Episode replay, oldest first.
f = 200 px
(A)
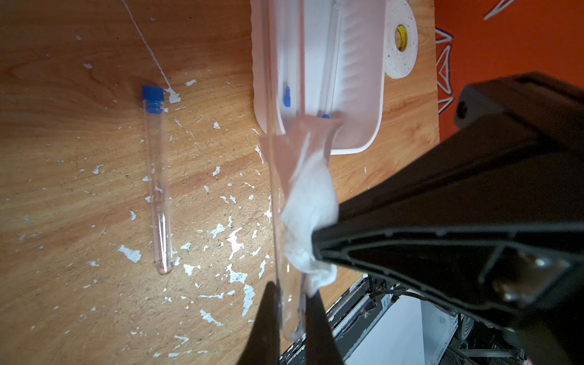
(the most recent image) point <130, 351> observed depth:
19.3 cm
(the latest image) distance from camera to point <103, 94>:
16.4 cm
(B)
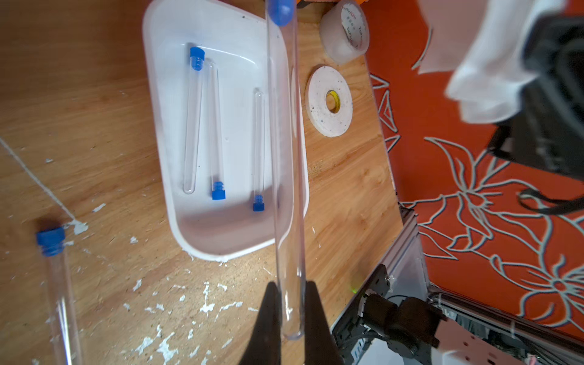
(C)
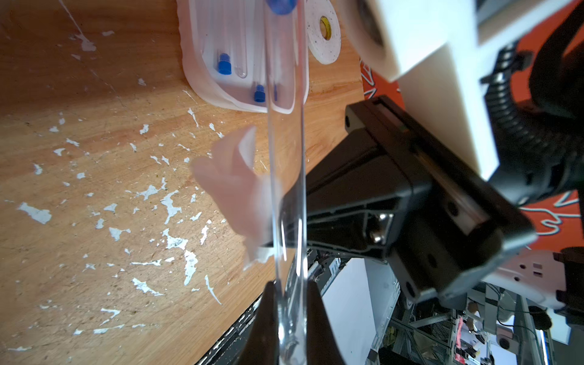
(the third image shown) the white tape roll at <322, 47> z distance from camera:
41.5 cm
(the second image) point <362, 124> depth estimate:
46.6 cm
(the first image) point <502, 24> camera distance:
42.8 cm
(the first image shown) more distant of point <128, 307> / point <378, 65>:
Point <378, 65>
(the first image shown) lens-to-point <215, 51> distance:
20.6 cm
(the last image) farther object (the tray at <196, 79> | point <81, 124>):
The tray at <196, 79>
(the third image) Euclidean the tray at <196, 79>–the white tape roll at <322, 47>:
28.9 cm
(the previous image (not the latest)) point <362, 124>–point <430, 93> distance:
18.4 cm
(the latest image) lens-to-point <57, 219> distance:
17.2 cm
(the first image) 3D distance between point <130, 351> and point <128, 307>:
4.2 cm
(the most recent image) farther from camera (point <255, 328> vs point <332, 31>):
Point <332, 31>
